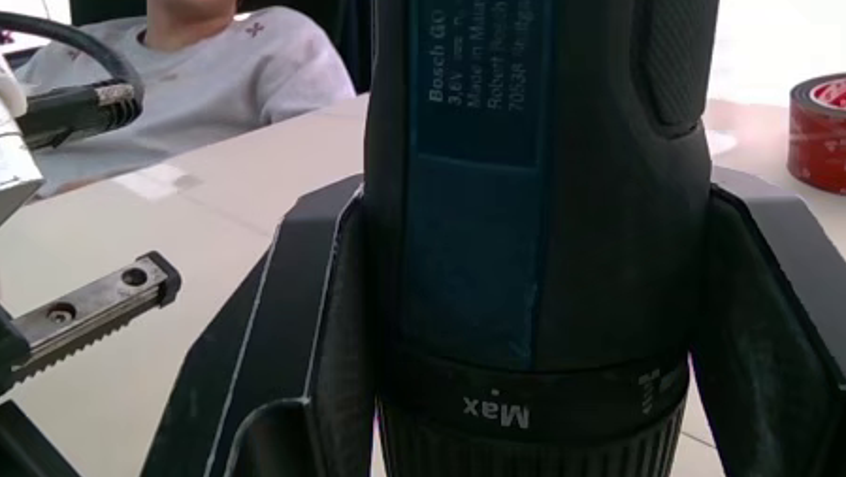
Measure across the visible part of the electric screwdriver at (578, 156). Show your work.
Physical size: about 3.5 cm
Edge pixels: (366, 153), (709, 159)
Size in pixels = sqrt((709 - 366)^2 + (159 - 153)^2) = 343 px
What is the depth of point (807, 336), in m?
0.06
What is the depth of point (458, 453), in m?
0.08
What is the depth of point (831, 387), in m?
0.06
